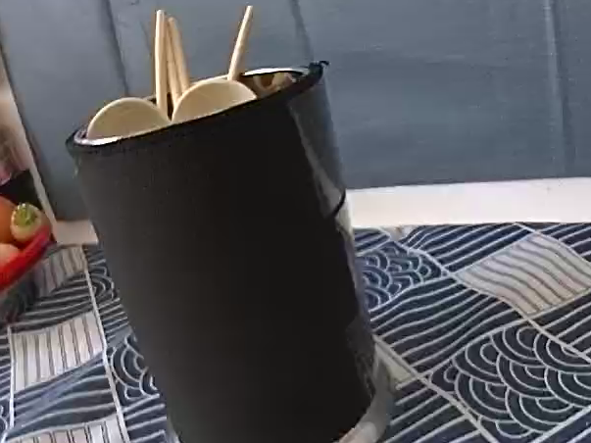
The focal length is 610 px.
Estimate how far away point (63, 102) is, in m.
0.576
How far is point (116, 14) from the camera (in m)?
0.505
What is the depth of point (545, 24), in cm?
40.9
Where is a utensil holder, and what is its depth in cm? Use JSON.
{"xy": [221, 222], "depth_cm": 20.1}
